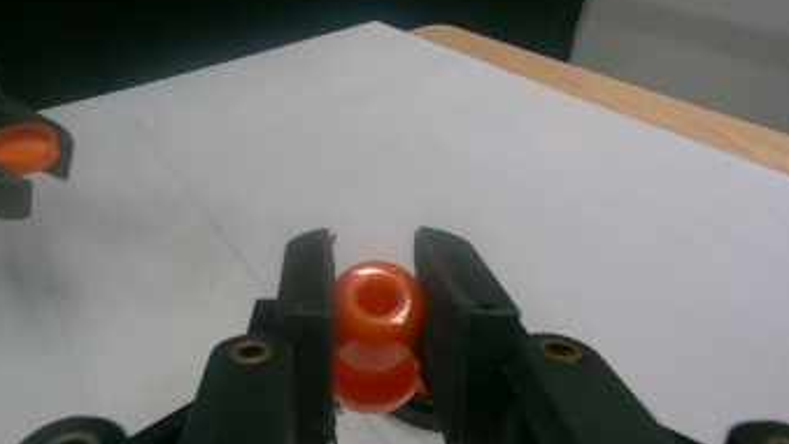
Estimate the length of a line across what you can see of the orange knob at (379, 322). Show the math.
Actual span: about 2.8 cm
Edges: (379, 261), (379, 410)
Apparent span = 410 - 261 = 149 px
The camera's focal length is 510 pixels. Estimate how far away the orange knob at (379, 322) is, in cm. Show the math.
Depth = focal length * actual span / apparent span = 510 * 2.8 / 149 = 9.6 cm
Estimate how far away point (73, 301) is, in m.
0.258
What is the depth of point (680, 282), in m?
0.239
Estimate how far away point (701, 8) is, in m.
1.262
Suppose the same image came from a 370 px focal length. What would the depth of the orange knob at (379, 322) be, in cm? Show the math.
Depth = focal length * actual span / apparent span = 370 * 2.8 / 149 = 7.0 cm
